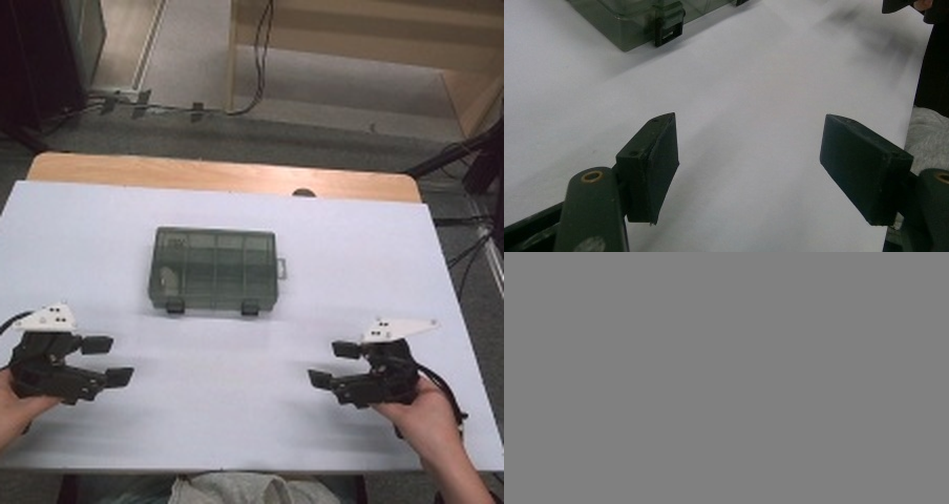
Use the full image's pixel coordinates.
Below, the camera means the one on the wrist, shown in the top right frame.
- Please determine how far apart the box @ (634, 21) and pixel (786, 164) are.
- About 0.151 metres.
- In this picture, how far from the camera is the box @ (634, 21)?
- About 0.158 metres.
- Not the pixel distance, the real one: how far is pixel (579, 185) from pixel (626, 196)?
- About 0.013 metres.
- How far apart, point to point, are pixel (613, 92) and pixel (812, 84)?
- About 0.182 metres.
